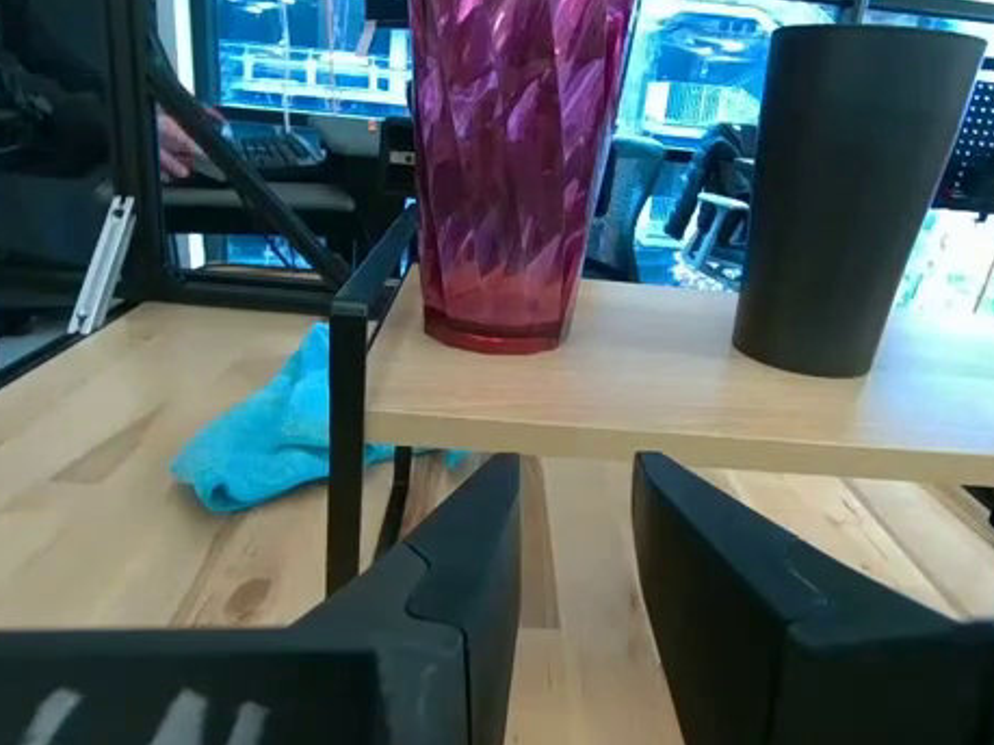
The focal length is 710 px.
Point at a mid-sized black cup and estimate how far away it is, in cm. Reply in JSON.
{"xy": [869, 85], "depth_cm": 23.8}
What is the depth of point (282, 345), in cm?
66.8
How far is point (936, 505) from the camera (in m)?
0.49
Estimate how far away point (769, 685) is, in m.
0.06
